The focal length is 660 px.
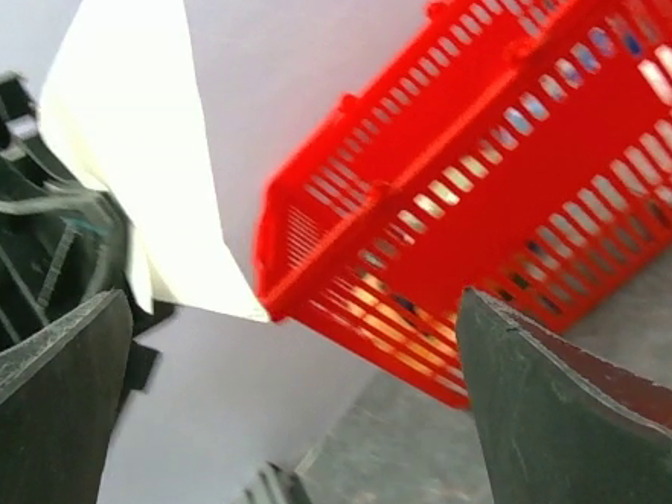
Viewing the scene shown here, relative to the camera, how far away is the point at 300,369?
2.878ft

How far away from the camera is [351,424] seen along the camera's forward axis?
0.799 meters

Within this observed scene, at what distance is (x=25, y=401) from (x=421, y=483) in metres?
0.602

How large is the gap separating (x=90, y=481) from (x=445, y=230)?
0.450 metres

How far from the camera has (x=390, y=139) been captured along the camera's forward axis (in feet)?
2.602

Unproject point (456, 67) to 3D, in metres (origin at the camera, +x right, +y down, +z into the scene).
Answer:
(0.139, -0.214, 0.763)

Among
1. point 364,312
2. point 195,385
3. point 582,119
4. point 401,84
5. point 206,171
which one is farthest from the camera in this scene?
point 195,385

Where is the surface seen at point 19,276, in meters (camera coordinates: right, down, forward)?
(-0.126, 0.010, 0.255)

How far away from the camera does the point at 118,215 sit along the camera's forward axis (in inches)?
7.91

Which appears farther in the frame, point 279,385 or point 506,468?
point 279,385

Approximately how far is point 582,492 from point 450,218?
45.9 cm

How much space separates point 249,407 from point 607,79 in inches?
23.22

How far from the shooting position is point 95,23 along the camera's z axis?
0.627 feet

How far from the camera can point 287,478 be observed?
844 millimetres

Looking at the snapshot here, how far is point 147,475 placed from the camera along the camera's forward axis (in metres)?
0.842

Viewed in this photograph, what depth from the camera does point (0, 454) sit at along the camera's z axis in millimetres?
82

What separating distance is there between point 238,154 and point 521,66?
16.34 inches

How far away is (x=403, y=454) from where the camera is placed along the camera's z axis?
0.692 metres

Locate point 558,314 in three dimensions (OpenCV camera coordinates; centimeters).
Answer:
(20.1, 5.7, 61.1)

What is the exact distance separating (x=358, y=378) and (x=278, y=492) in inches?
6.77

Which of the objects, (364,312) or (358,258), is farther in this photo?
(364,312)

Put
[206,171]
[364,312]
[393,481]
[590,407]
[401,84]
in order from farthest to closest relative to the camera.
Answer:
[401,84]
[393,481]
[364,312]
[206,171]
[590,407]
